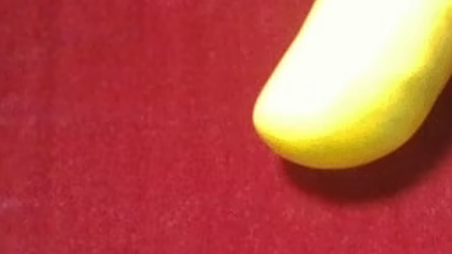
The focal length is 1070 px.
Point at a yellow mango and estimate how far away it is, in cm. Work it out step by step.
Pixel: (361, 74)
Edges: (307, 15), (440, 92)
Apparent size = sqrt((440 - 307)^2 + (92 - 15)^2) = 154 px
Actual size ≈ 6.1 cm
Depth = focal length * actual size / apparent size = 1070 * 6.1 / 154 = 42.4 cm
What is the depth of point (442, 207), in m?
0.434
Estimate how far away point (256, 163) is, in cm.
44.3
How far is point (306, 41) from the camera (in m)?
0.421
